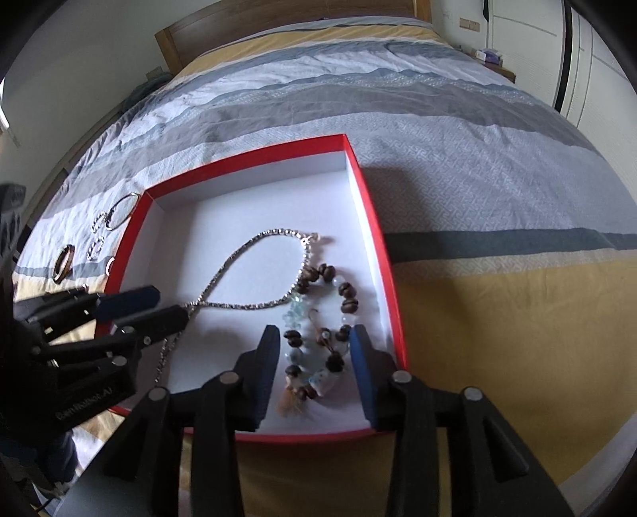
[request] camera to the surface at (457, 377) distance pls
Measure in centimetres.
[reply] Estimated at 11.0 cm.
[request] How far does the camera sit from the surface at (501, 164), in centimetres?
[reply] Approximately 18.0 cm.
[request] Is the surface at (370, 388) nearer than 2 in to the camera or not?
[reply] no
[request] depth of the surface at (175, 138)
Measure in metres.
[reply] Approximately 0.341 m.
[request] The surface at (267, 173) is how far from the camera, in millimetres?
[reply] That's 204 mm.
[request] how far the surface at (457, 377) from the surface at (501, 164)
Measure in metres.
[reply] I'd say 0.213 m.
